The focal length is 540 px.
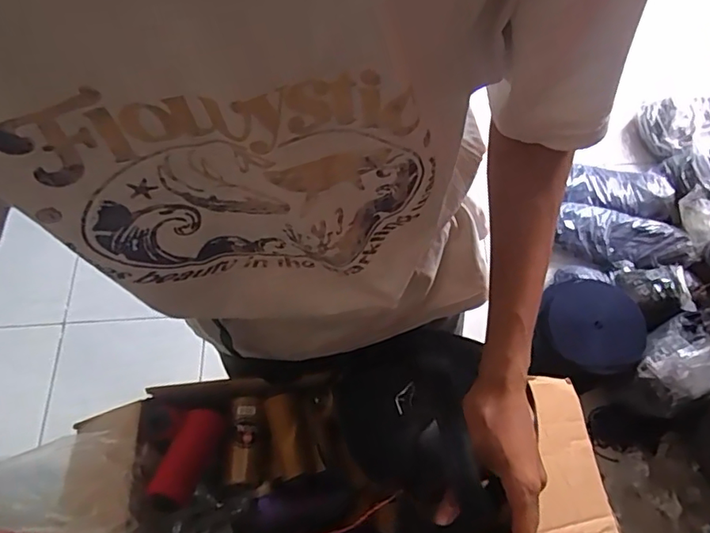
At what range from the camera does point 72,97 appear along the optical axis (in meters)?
0.257

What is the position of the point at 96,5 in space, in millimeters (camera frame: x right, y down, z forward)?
(-100, -103, 218)

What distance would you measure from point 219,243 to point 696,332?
48.01 inches

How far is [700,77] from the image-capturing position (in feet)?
4.613

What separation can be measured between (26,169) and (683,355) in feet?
4.223

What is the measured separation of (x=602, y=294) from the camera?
124.6 centimetres

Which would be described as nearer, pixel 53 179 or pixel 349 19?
pixel 349 19

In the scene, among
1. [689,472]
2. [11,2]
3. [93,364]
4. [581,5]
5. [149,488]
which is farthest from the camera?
[93,364]

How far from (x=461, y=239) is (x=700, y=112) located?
4.101ft

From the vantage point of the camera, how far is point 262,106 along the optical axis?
26.7 cm

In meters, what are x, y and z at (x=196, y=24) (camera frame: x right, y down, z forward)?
(-0.065, -0.101, 0.228)

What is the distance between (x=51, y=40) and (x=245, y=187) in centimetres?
12.3

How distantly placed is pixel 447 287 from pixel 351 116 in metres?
0.335

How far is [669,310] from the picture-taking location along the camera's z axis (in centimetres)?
126.5

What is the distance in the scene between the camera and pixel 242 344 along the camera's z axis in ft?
1.955

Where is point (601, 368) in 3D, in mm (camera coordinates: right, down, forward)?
(556, 228, 1188)

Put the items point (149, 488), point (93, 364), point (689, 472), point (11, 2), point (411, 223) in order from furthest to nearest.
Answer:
point (93, 364)
point (689, 472)
point (149, 488)
point (411, 223)
point (11, 2)

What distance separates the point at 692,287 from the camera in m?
1.298

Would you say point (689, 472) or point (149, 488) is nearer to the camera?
point (149, 488)

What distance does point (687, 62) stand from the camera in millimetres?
1418

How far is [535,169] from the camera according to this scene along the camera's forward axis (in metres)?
0.419

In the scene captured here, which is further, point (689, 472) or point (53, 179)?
point (689, 472)

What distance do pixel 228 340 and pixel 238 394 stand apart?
194 mm
